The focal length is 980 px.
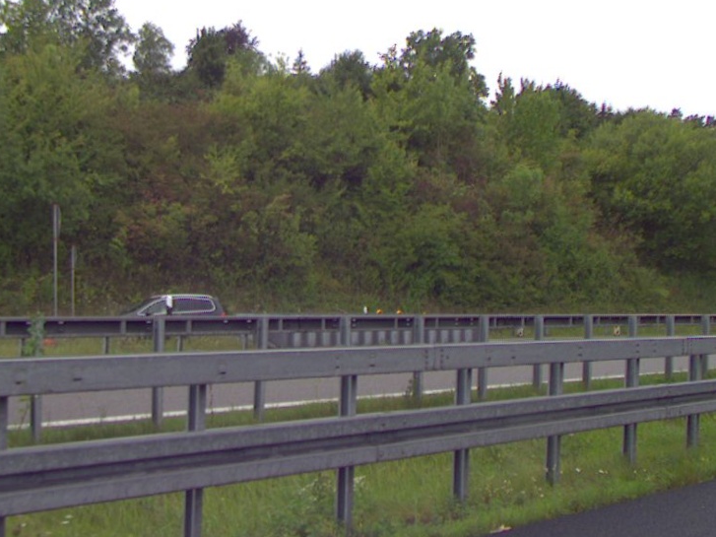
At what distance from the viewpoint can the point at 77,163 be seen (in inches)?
1586

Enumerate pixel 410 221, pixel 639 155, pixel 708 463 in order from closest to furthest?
pixel 708 463 → pixel 410 221 → pixel 639 155

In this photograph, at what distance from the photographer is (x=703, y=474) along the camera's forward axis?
9050mm

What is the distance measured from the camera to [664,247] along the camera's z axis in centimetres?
6387

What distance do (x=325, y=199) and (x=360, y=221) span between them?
2024mm

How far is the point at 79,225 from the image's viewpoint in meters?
36.8

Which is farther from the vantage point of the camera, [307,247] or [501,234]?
[501,234]

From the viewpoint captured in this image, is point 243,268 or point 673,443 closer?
point 673,443

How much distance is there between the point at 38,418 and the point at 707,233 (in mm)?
57979

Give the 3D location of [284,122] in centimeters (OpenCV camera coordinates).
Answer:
(-372, -691, 4844)

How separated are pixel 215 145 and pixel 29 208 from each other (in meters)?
9.19

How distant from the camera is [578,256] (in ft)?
176

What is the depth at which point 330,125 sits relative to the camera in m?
49.9

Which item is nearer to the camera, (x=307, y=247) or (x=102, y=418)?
(x=102, y=418)

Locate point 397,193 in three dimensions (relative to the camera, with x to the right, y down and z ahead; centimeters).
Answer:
(182, -356, 4936)

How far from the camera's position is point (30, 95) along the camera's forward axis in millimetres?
38438

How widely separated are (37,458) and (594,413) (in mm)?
4685

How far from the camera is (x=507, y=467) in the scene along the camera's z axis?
9.94 m

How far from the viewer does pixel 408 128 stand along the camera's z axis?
53.7m

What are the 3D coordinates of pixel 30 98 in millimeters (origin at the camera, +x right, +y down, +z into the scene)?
(-13319, -6673, 38540)

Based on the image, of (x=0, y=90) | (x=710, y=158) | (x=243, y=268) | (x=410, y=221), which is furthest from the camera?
(x=710, y=158)

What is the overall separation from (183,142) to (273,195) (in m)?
5.31

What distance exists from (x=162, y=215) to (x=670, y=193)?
3930 cm
